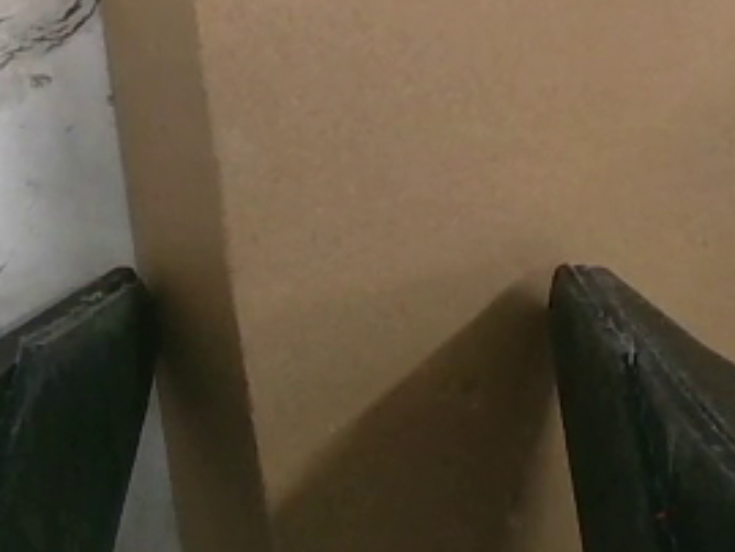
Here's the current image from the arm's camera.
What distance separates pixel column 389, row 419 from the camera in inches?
5.5 in

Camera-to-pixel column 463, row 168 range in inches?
5.8 in

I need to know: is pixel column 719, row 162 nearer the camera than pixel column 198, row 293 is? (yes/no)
no

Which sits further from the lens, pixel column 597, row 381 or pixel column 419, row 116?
pixel column 419, row 116

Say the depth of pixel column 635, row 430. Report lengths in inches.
4.1 in

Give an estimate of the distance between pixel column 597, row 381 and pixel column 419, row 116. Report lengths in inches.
1.7 in

